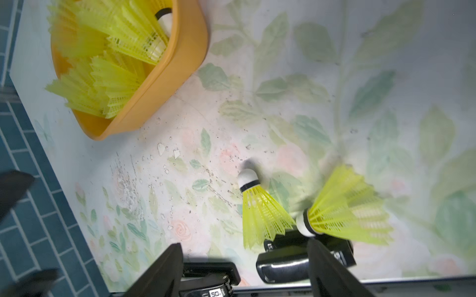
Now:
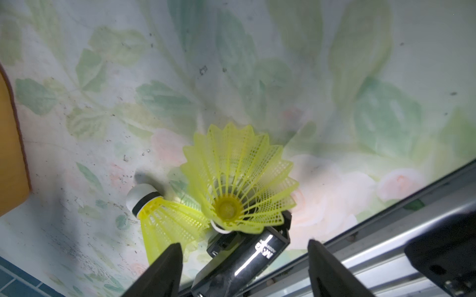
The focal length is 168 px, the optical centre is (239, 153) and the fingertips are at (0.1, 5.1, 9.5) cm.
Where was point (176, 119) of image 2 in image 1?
[312, 145]
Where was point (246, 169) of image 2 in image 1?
[344, 201]
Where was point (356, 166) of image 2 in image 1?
[422, 238]
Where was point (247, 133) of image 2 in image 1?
[357, 180]
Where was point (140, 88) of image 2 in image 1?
[300, 116]
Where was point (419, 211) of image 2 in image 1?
[443, 293]
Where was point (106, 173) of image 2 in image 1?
[222, 147]
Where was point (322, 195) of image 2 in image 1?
[385, 245]
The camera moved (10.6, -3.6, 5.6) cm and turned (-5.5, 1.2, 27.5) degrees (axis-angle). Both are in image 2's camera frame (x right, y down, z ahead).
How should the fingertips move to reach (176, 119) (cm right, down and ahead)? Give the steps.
Match in image 1: (312, 145)
Lens distortion: small
With the camera's turn undone = (312, 145) rotated by (5.5, -1.2, -27.5) degrees = (293, 97)
Parallax in x = 293 - 176 = 117 px
Pixels from centre = 293 - 239 = 54 px
Depth = (focal length · move right - pixels from centre · move ahead) / parallax = (168 · 10.6 - 54 · 5.6) / 117 = (1780.8 - 302.4) / 117 = 1478.4 / 117 = 12.6 cm
Right of the camera ≈ -4.7 cm
Down from the camera ≈ -2.4 cm
Offset = (right, down, depth) - fingertips = (-4.7, -2.4, 12.6) - (0.1, 5.1, 9.5) = (-4.8, -7.5, 3.1) cm
If I closed now, would that point be between the fingertips? no
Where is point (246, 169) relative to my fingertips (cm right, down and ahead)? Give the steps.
Match in image 1: (344, 201)
Lens distortion: small
With the camera's turn undone = (344, 201) rotated by (5.5, -1.2, -27.5) degrees = (345, 133)
Parallax in x = 345 - 246 = 99 px
Pixels from centre = 345 - 239 = 106 px
Depth = (focal length · move right - pixels from centre · move ahead) / parallax = (168 · 10.6 - 106 · 5.6) / 99 = (1780.8 - 593.6) / 99 = 1187.2 / 99 = 12.0 cm
Right of the camera = (x - centre x) · depth / focal length = (246 - 239) · 12.0 / 168 = 0.5 cm
Down from the camera = (y - centre y) · depth / focal length = (169 - 153) · 12.0 / 168 = 1.1 cm
Offset = (right, down, depth) - fingertips = (0.5, 1.1, 12.0) - (0.1, 5.1, 9.5) = (0.4, -4.0, 2.5) cm
If I closed now, would that point be between the fingertips? no
